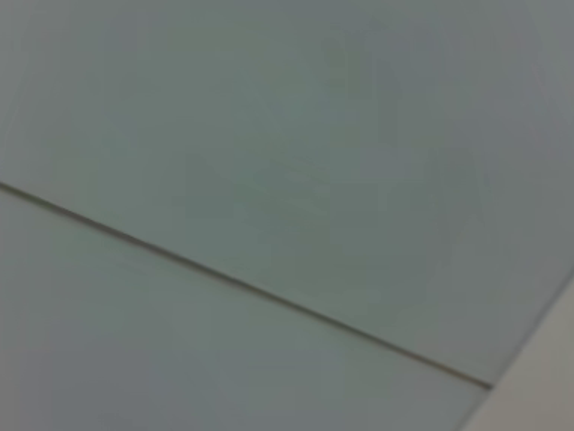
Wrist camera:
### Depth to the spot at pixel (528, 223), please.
405 millimeters

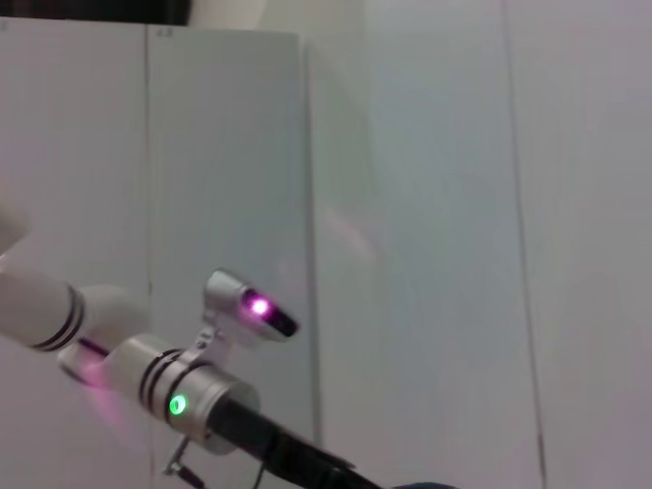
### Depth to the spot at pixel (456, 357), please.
770 millimeters

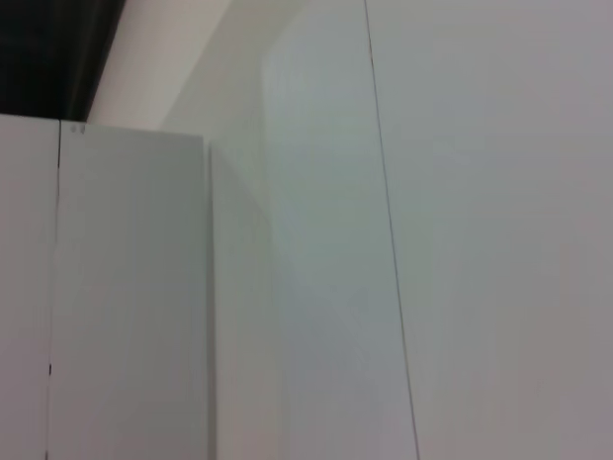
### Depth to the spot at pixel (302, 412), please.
979 millimeters

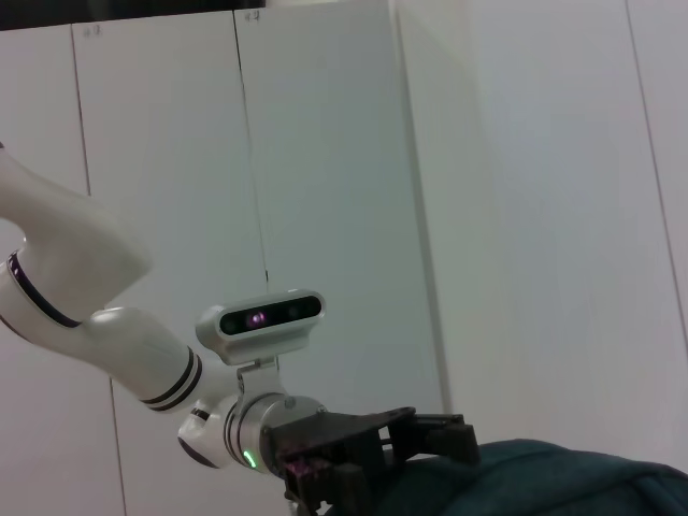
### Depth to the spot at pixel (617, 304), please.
742 millimeters

